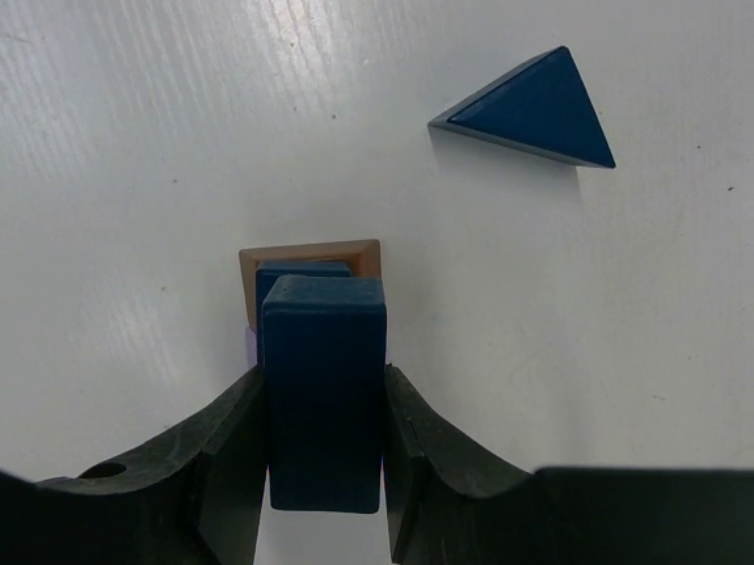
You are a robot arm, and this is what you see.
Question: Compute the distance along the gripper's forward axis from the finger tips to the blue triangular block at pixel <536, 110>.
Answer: About 63mm.

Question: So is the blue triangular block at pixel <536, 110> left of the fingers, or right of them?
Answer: Right.

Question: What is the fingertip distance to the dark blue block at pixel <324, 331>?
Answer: About 30mm.

